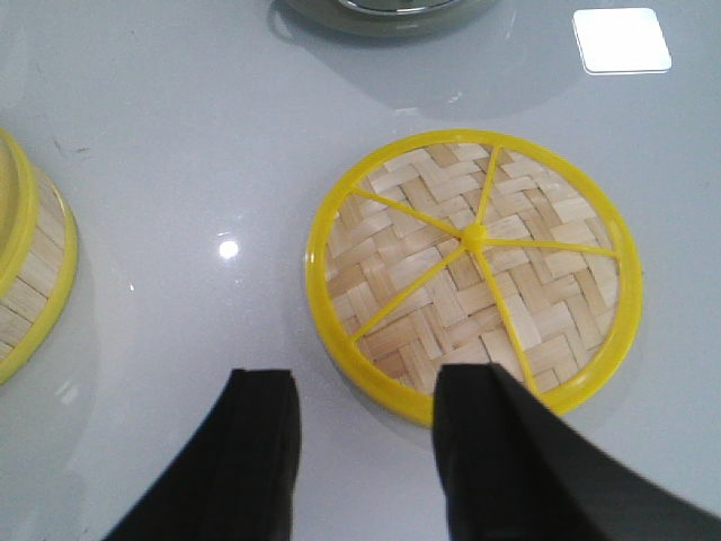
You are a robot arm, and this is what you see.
The distance between the lens and the point at (696, 210) is 40.9 cm.
Along the camera's viewing axis, the point at (132, 478) is 33.3 cm out.
Looking through the camera, the point at (534, 425) is about 8.4 cm away.
The point at (114, 469) lies at roughly 33.5 cm from the camera.
The estimated depth of the point at (132, 324) from the camera is 38.0 cm.
From where the picture was taken, the point at (629, 136) is about 44.2 cm away.
